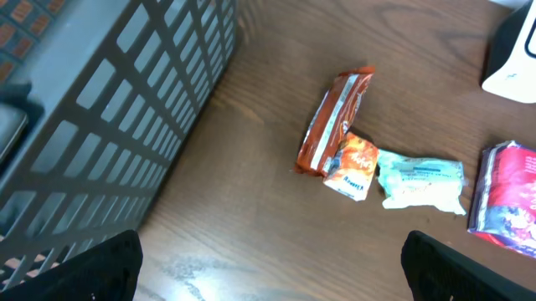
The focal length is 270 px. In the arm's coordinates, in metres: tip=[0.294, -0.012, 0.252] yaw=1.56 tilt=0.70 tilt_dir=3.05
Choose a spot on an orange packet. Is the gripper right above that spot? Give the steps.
Orange packet: pixel (350, 175)
Where the gripper would land: (254, 225)
Offset right in the image: about 0.116 m
Offset up in the image: about 0.062 m
Image right, in the arm's axes = (cos(yaw), sin(yaw)) = (cos(1.56), sin(1.56)) = (0.011, 1.000)
Image up, in the arm's axes = (-sin(yaw), cos(yaw)) = (-1.000, 0.011)
Move = offset right * image right + offset up * image up = 0.116 * (0.011, 1.000) + 0.062 * (-1.000, 0.011) = (-0.061, 0.117) m
New position = tip + move = (0.294, -0.012) + (-0.061, 0.117) = (0.233, 0.105) m
Length of the move = sqrt((-0.061)^2 + 0.117^2) = 0.132 m
Lined up (within 0.02 m)? 0.132 >= 0.02, so no
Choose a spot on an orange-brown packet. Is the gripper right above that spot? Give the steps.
Orange-brown packet: pixel (332, 121)
Where the gripper would land: (254, 225)
Offset right in the image: about 0.097 m
Offset up in the image: about 0.132 m
Image right, in the arm's axes = (cos(yaw), sin(yaw)) = (cos(1.56), sin(1.56)) = (0.011, 1.000)
Image up, in the arm's axes = (-sin(yaw), cos(yaw)) = (-1.000, 0.011)
Move = offset right * image right + offset up * image up = 0.097 * (0.011, 1.000) + 0.132 * (-1.000, 0.011) = (-0.131, 0.098) m
New position = tip + move = (0.294, -0.012) + (-0.131, 0.098) = (0.163, 0.086) m
Length of the move = sqrt((-0.131)^2 + 0.098^2) = 0.164 m
Lined up (within 0.02 m)? 0.164 >= 0.02, so no
